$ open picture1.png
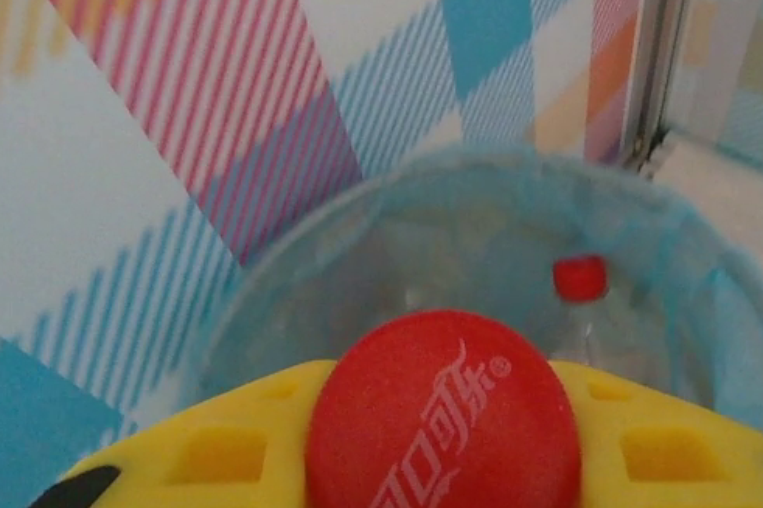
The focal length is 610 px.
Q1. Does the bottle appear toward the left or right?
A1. right

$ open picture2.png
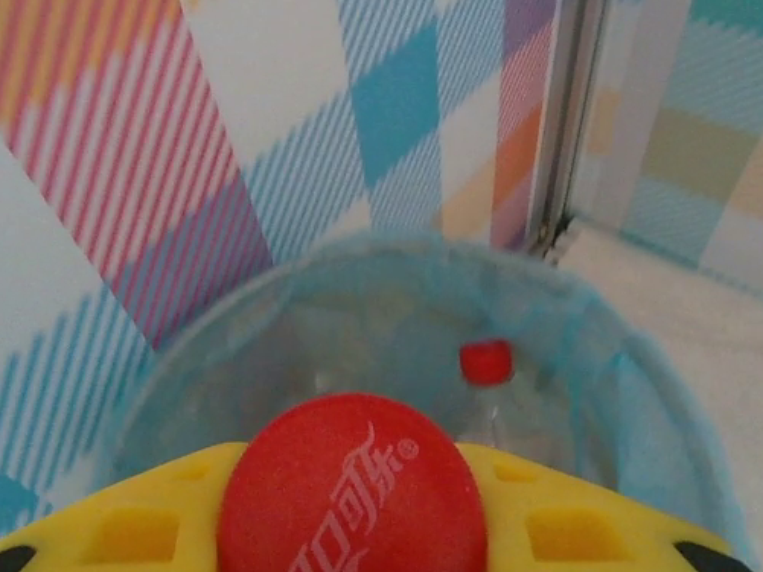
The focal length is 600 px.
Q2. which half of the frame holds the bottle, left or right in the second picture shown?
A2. right

